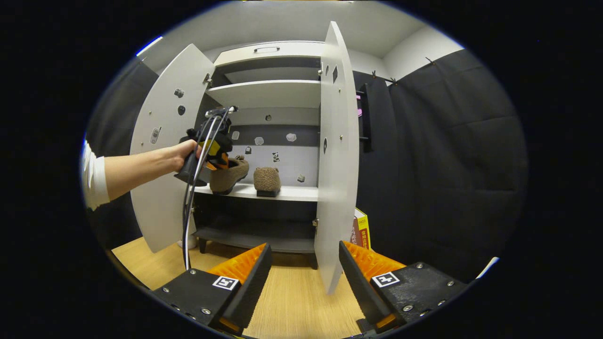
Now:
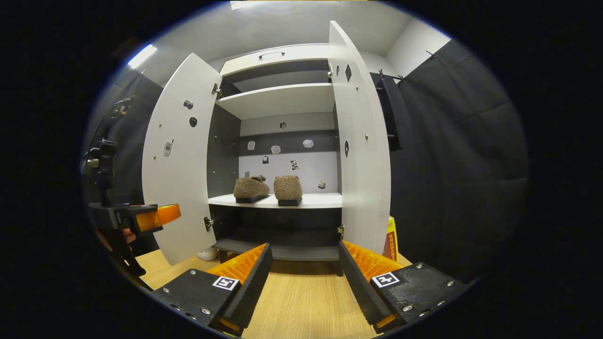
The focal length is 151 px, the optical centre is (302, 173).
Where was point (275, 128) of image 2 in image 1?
[261, 120]
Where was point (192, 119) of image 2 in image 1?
[181, 108]
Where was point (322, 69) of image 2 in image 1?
[314, 67]
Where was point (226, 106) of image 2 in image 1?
[215, 96]
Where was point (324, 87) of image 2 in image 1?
[312, 85]
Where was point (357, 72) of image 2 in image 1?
[342, 75]
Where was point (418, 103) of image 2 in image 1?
[406, 107]
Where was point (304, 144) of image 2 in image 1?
[287, 138]
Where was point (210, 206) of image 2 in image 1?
[195, 194]
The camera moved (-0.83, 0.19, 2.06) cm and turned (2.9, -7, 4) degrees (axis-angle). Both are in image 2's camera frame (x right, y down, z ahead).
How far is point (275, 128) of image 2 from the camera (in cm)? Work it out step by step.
Match in image 1: (261, 120)
Lens distortion: too large to triangulate
Depth ≈ 75.1 cm
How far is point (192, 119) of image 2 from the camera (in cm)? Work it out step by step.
Match in image 1: (181, 108)
Lens distortion: too large to triangulate
Depth ≈ 37.7 cm
